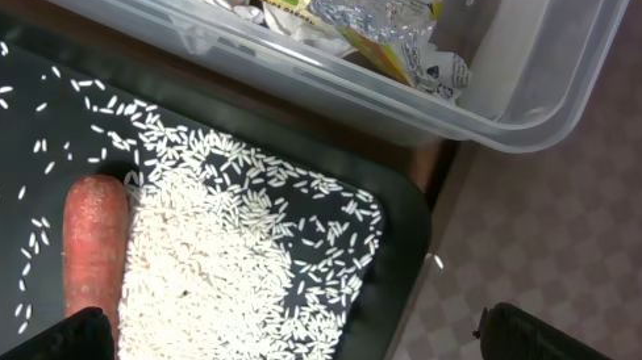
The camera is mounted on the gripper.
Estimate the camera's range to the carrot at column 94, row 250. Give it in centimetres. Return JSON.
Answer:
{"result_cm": 18.0}
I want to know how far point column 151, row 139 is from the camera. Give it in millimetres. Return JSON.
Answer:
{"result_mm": 208}
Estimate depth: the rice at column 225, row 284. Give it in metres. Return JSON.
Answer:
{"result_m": 0.206}
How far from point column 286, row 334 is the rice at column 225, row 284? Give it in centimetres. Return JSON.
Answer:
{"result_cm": 3.9}
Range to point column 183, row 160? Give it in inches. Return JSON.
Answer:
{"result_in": 8.2}
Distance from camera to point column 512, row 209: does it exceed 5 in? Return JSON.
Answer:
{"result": true}
